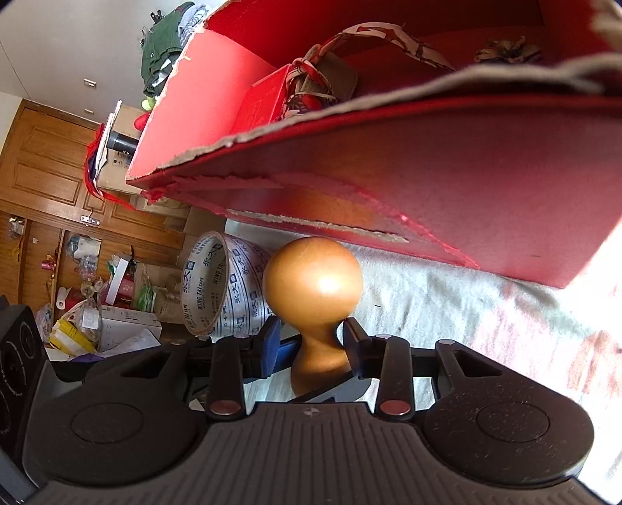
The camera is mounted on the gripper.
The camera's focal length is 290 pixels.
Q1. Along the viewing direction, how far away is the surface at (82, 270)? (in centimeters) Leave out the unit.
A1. 190.4

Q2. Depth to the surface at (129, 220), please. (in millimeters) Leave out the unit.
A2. 2135

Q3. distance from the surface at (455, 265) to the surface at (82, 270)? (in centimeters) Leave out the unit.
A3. 270.3

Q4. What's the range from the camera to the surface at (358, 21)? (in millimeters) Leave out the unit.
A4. 190

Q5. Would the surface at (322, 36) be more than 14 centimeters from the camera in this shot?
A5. yep

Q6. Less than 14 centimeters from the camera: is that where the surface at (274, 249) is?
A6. nope

